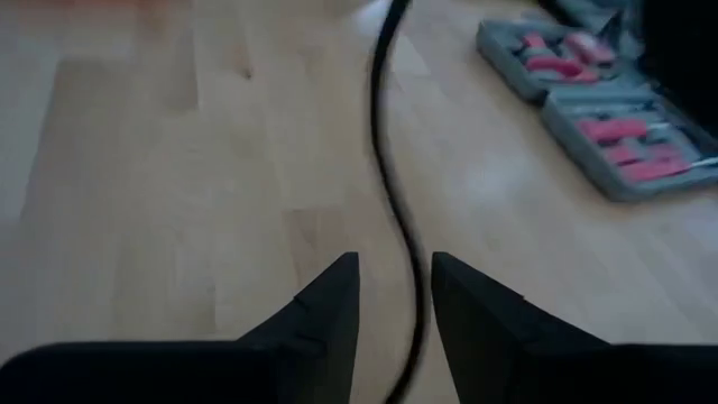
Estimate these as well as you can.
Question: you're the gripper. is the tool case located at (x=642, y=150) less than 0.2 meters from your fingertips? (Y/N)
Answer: N

